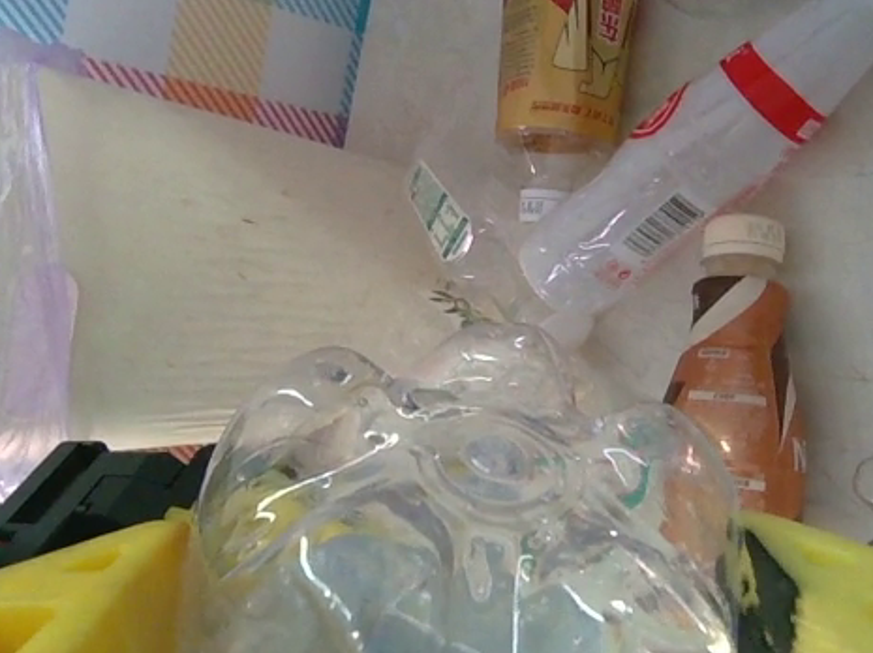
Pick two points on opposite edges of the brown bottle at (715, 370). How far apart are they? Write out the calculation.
Real size ≈ 4.3 cm
Edge pixels: (674, 375), (788, 363)
Size in the image = √((788 - 674)² + (375 - 363)²) = 115 px
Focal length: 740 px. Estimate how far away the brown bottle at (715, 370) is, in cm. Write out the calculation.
Distance = focal length × real size / size in the image = 740 × 4.3 / 115 = 27.7 cm
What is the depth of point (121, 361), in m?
0.394
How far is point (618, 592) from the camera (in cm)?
8.7
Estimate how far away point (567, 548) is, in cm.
9.0
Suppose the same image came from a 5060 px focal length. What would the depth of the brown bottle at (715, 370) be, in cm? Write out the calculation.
Distance = focal length × real size / size in the image = 5060 × 4.3 / 115 = 189.2 cm
